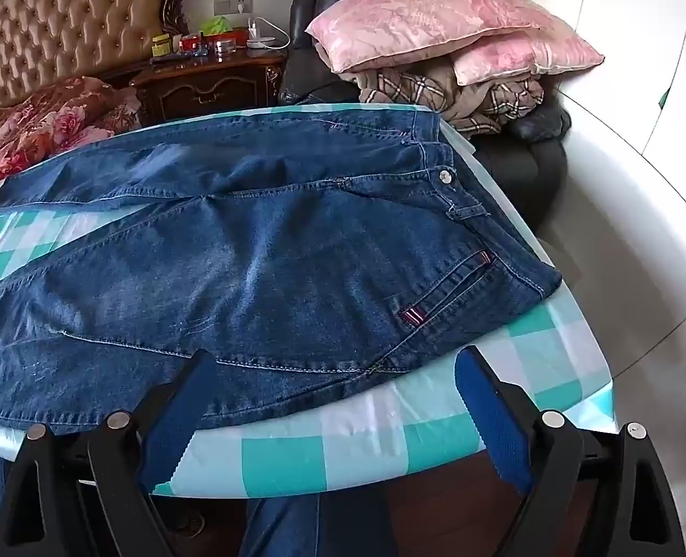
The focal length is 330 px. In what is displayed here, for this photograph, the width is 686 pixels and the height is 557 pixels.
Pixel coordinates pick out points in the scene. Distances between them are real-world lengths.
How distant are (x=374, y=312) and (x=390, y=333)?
23mm

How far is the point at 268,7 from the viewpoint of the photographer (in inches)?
41.87

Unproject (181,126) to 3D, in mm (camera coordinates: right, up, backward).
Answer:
(-288, 267, -484)

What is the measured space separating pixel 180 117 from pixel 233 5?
0.65m

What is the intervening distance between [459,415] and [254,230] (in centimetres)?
24.1

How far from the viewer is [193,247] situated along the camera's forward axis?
290mm

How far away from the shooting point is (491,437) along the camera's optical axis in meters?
0.08

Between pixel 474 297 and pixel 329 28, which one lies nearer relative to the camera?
pixel 474 297

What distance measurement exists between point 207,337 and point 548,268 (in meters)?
0.33

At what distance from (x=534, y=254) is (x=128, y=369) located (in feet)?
1.35

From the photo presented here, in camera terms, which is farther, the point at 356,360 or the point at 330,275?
the point at 330,275

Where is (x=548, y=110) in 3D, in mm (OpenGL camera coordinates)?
(640, 510, -764)

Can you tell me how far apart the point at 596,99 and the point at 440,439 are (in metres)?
1.06

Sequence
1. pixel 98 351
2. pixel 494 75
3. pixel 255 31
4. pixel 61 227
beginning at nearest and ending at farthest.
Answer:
pixel 98 351 < pixel 61 227 < pixel 494 75 < pixel 255 31

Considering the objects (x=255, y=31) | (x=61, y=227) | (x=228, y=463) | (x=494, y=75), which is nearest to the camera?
(x=228, y=463)

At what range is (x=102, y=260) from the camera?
278mm

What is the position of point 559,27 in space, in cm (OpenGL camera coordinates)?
(67.1, 75.7, -60.0)

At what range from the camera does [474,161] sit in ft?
1.46

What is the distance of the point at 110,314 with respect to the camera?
0.789ft

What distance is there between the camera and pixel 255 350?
9.12 inches

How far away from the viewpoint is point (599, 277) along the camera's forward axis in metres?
0.81

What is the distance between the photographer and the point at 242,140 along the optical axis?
441 millimetres

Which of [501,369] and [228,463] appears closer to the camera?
[228,463]
